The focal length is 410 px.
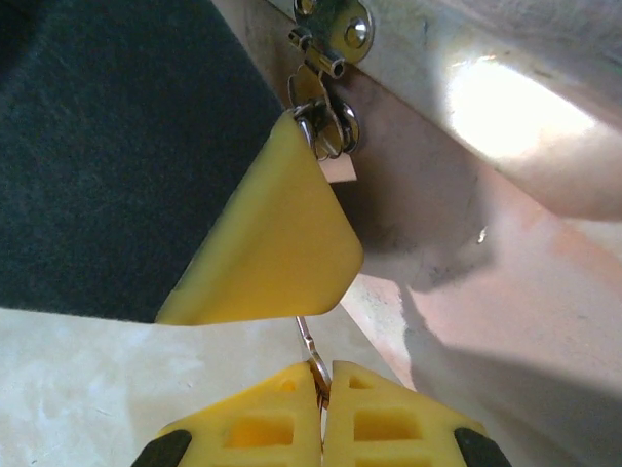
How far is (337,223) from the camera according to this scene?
74 mm

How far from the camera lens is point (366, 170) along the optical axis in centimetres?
9.1

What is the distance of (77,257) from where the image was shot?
0.053 meters

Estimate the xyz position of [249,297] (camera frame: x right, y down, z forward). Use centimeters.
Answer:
(-1.0, 1.0, 6.6)

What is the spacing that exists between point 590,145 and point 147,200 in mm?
58

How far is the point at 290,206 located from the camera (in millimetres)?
63

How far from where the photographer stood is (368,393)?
7.6 centimetres

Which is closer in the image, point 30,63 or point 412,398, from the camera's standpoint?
point 30,63

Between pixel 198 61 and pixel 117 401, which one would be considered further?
pixel 117 401

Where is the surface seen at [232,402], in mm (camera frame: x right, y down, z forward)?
(-14, 31, 73)

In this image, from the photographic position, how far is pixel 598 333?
0.061m

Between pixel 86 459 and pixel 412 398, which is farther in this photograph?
pixel 86 459

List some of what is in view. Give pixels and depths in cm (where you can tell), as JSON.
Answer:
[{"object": "key", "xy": [307, 344]}, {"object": "small screwed metal latch", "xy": [334, 20]}, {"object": "yellow wedge", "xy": [273, 240], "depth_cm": 6.4}, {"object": "padlock", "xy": [327, 122]}]

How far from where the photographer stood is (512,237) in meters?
0.067

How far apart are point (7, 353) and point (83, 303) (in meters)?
0.181

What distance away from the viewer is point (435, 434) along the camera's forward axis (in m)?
0.062

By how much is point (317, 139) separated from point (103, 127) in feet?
0.173

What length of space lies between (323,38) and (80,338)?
0.583 feet
